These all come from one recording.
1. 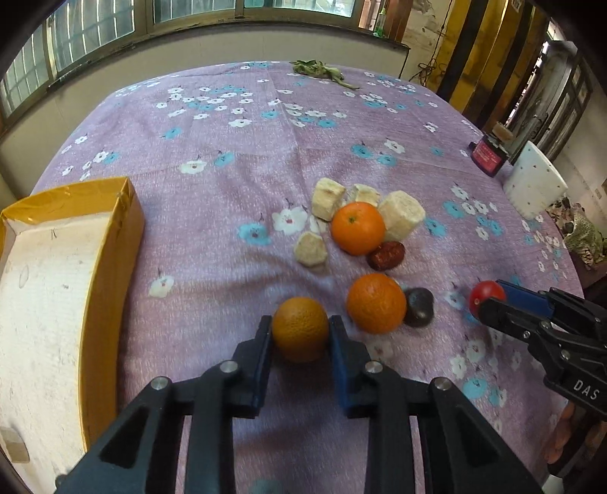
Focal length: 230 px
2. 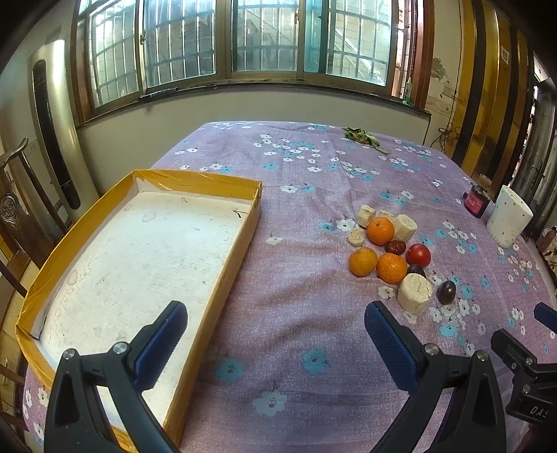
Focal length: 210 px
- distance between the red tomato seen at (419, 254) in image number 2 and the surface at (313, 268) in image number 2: 5.2 inches
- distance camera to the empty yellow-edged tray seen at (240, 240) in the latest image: 8.0 inches
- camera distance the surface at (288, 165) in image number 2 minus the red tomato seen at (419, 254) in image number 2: 7.3 inches
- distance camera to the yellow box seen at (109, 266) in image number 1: 4.0 inches
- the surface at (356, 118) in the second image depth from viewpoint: 44.0 inches
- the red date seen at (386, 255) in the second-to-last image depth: 5.8 inches
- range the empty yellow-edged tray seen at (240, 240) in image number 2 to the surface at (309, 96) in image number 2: 48.4 inches
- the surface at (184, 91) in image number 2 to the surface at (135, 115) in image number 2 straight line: 16.9 inches
